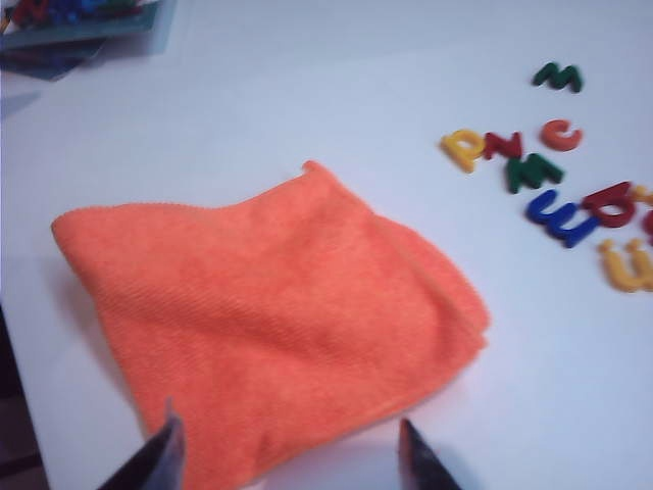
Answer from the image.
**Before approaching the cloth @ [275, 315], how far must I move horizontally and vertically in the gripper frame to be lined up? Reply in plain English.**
Move the gripper 18 mm left and 50 mm down.

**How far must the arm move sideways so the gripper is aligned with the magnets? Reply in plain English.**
Roughly 127 mm right.

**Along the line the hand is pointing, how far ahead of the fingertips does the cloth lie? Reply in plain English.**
Looks like 93 mm.

